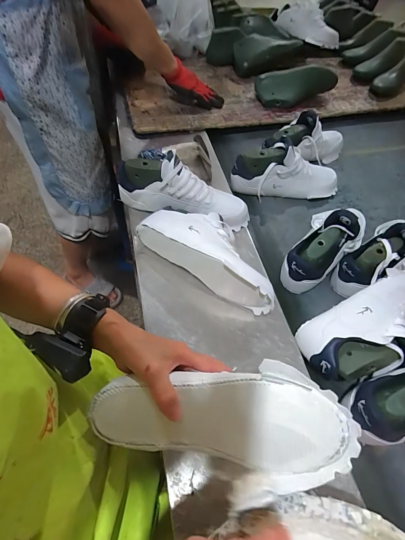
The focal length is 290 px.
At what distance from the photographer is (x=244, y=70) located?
95.7 cm

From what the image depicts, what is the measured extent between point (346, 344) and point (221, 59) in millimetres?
1023

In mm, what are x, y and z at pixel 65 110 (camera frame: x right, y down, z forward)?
(-336, -393, 697)

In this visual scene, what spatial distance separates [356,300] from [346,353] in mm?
99

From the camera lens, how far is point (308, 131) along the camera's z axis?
0.704m

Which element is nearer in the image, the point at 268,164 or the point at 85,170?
the point at 268,164

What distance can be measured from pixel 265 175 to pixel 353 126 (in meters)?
0.458

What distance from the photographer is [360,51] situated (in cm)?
99.6

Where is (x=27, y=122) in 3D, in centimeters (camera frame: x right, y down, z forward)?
(-41.8, -35.4, 68.0)

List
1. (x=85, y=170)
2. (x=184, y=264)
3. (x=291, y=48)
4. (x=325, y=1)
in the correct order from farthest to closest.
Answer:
1. (x=325, y=1)
2. (x=291, y=48)
3. (x=85, y=170)
4. (x=184, y=264)

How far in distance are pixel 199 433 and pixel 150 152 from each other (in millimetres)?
599

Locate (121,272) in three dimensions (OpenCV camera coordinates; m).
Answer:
(-0.378, 0.008, 1.354)

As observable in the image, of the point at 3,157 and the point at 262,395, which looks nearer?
the point at 262,395

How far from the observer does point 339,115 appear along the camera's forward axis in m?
0.881

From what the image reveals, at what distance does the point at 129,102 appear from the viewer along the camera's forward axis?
2.745 ft

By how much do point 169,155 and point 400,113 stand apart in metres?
0.849

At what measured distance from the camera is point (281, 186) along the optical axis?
0.685 meters

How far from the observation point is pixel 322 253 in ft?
1.737

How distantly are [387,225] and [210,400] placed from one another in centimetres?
47.9

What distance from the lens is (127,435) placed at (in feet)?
1.067

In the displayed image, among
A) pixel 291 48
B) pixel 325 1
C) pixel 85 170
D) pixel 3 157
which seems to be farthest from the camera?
pixel 3 157

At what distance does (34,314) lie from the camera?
0.368 m

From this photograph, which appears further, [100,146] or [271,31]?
[271,31]
